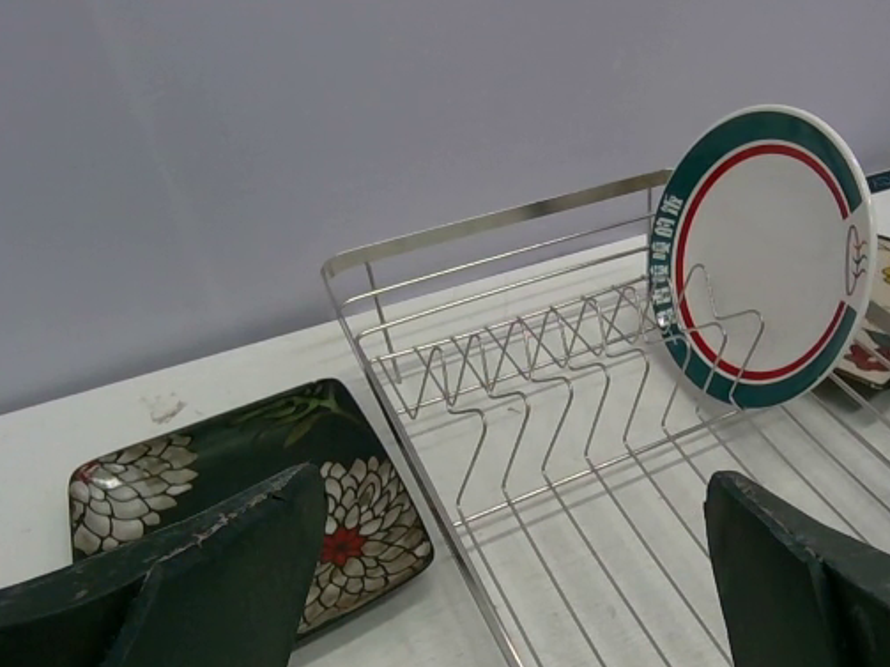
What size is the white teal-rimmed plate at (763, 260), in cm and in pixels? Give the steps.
True size ≈ 19.6 cm
Opposite edges: (762, 107), (762, 407)
Size in the image = 407 - 107 = 300 px
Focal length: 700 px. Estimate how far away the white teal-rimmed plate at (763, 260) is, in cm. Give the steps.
Distance = focal length * true size / size in the image = 700 * 19.6 / 300 = 45.7 cm
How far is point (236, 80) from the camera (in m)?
0.463
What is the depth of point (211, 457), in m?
0.483
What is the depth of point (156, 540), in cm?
10.0
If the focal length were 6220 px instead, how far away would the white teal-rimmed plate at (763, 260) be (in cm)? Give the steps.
Distance = focal length * true size / size in the image = 6220 * 19.6 / 300 = 406.4 cm
